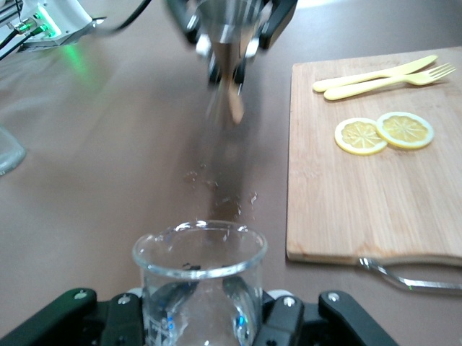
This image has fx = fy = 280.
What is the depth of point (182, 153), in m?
0.391
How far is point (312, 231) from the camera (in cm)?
25.5
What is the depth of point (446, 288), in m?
0.218
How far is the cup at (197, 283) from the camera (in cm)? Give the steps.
Actual span ≈ 4.6 cm
Edges: (143, 283), (260, 283)
Span in the image = 260 - 143 = 117 px
Distance from the camera = focal length * actual span / span in the image = 280 * 4.6 / 117 = 11.0 cm
